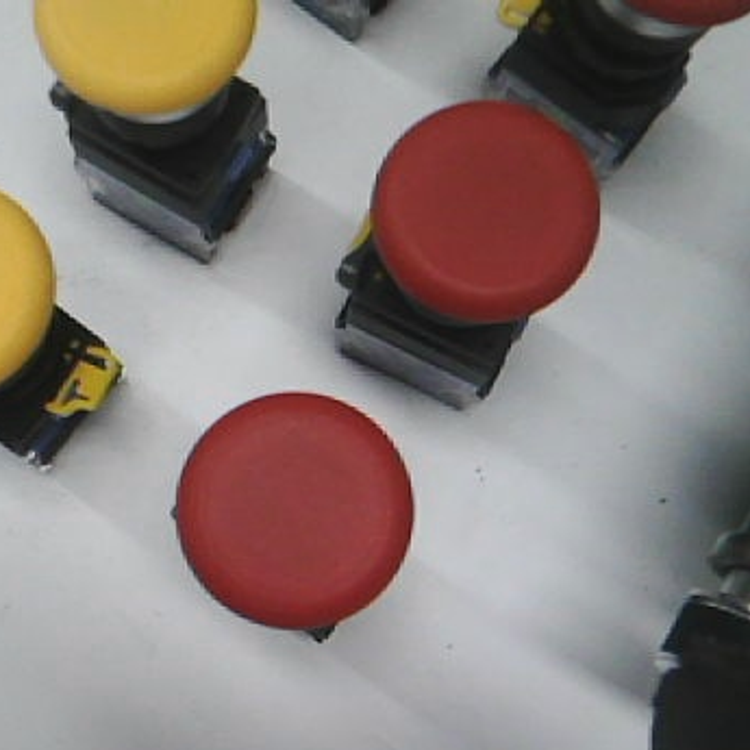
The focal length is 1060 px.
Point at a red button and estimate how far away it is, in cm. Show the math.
Position in the image: (292, 509)
Edge pixels: (294, 394), (294, 629)
Apparent size = 629 - 394 = 235 px
True size: about 3.7 cm
Depth = focal length * true size / apparent size = 1060 * 3.7 / 235 = 16.7 cm
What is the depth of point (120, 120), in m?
0.194
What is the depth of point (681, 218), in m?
0.254
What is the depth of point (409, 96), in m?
0.258
